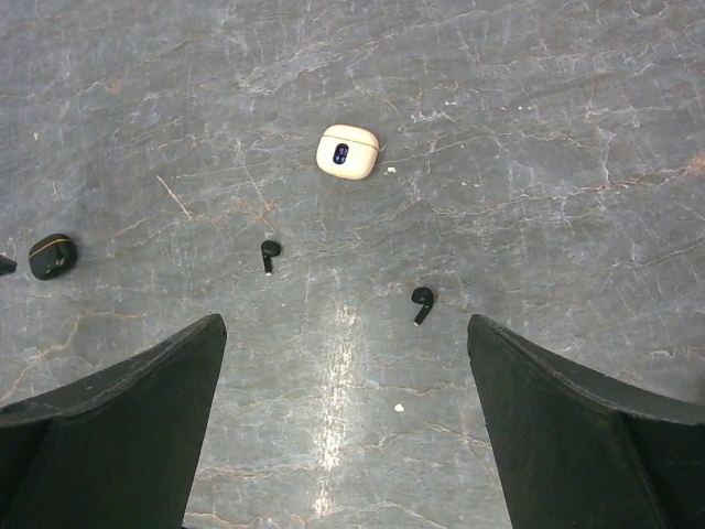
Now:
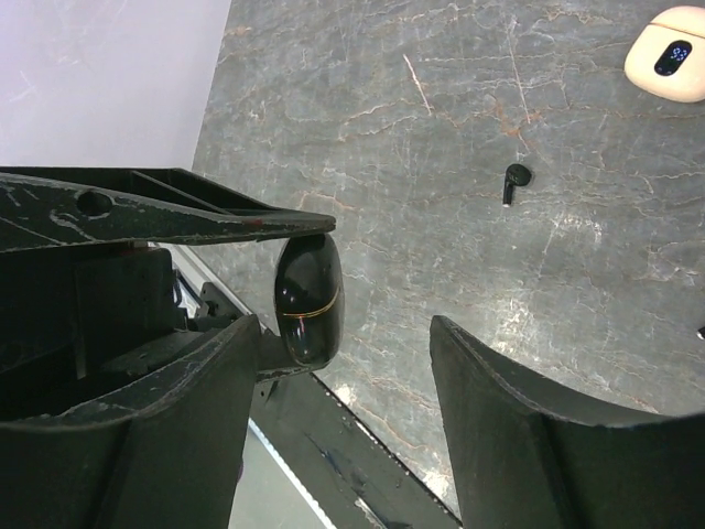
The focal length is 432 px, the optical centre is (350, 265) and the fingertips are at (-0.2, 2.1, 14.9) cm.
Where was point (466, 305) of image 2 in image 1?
[260, 366]
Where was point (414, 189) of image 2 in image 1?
[190, 282]
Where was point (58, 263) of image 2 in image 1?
out of view
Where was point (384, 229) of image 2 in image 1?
[171, 325]
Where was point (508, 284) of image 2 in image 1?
[287, 336]
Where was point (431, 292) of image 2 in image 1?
[226, 367]
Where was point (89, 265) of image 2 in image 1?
out of view
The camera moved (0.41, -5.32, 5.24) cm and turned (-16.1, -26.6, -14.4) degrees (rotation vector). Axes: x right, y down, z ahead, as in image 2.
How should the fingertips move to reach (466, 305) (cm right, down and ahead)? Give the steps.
In image 1: (260, 366)
Lens distortion: small
Without the rotation = (260, 366) rotated by (16.1, 26.6, 14.4) degrees = (457, 243)
Shift in y = 243 - 305 = -62 px
Pixels from centre = 243 - 265 = -22 px
Depth = (focal length * move down - pixels from centre * move ahead) / shift = (432 * (-5.32) - (-22) * 5.24) / (-62) = (-2298.24 - (-115.28)) / (-62) = -2182.96 / (-62) = 35.2 cm
Right of the camera = (x - centre x) * depth / focal length = (466 - 350) * 35.2 / 432 = 9.5 cm
Down from the camera = (y - centre y) * depth / focal length = (305 - 265) * 35.2 / 432 = 3.3 cm
Offset = (right, down, depth) - fingertips = (9.5, 3.3, 35.2) - (-0.2, 2.1, 14.9) = (9.7, 1.2, 20.3) cm
Between the fingers? no
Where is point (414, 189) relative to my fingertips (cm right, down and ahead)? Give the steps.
In image 1: (190, 282)
Lens distortion: small
Without the rotation = (190, 282) rotated by (16.1, 26.6, 14.4) degrees = (411, 145)
Shift in y = 145 - 189 = -44 px
Pixels from centre = 145 - 265 = -120 px
Depth = (focal length * move down - pixels from centre * move ahead) / shift = (432 * (-5.32) - (-120) * 5.24) / (-44) = (-2298.24 - (-628.8)) / (-44) = -1669.44 / (-44) = 37.9 cm
Right of the camera = (x - centre x) * depth / focal length = (414 - 350) * 37.9 / 432 = 5.6 cm
Down from the camera = (y - centre y) * depth / focal length = (189 - 265) * 37.9 / 432 = -6.7 cm
Offset = (right, down, depth) - fingertips = (5.6, -6.7, 37.9) - (-0.2, 2.1, 14.9) = (5.8, -8.8, 23.0) cm
Between the fingers? no
